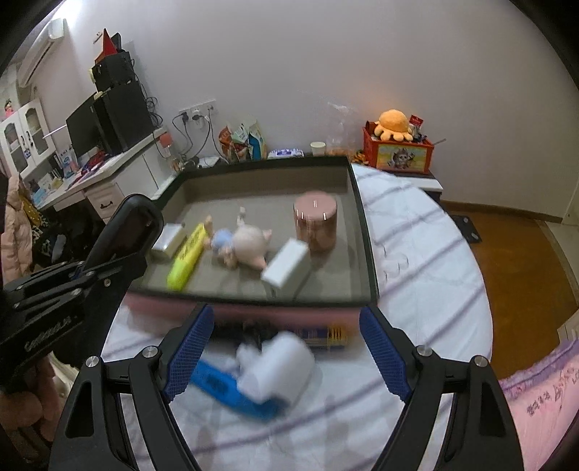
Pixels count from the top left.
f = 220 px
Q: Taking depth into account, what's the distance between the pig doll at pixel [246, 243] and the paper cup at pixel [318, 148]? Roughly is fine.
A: The distance is about 97 centimetres.
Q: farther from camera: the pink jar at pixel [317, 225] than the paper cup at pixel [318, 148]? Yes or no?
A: No.
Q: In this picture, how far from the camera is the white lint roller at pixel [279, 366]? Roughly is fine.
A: It's 13 centimetres away.
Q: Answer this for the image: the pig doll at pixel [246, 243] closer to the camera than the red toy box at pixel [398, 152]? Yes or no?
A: Yes.
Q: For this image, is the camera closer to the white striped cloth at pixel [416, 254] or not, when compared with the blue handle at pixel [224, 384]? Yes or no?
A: No.
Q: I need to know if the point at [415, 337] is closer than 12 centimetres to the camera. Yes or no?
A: No.
